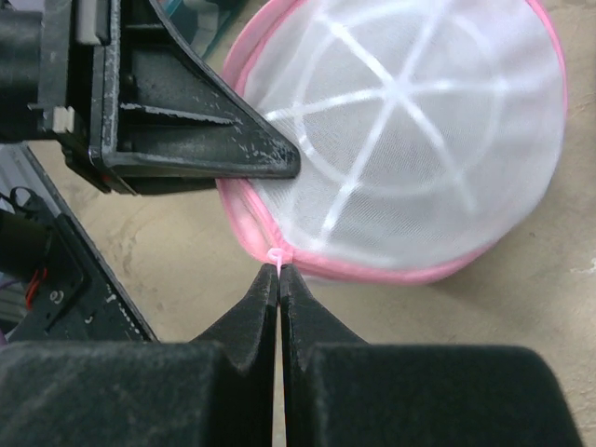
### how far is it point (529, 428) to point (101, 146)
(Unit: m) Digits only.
0.161

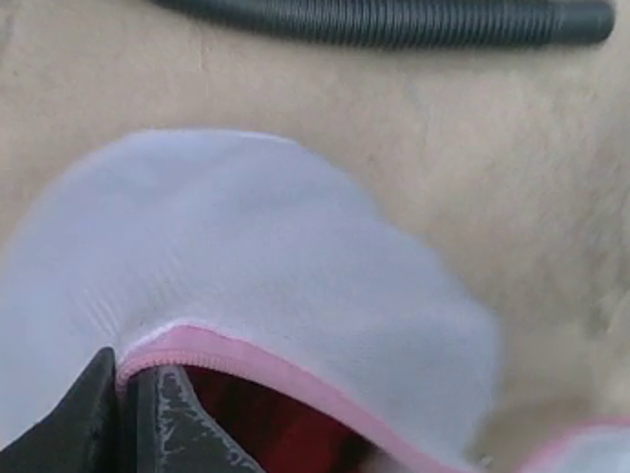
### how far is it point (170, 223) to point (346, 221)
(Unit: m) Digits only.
0.075

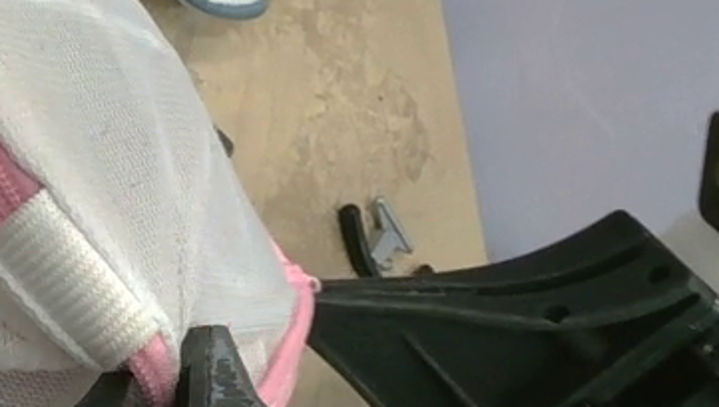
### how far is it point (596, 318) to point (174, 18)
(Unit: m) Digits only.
0.285

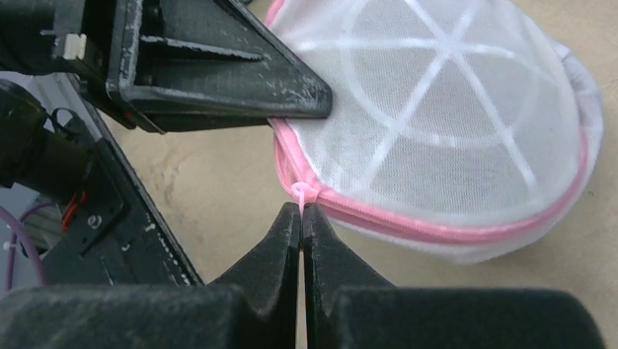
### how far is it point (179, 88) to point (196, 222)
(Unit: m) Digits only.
0.227

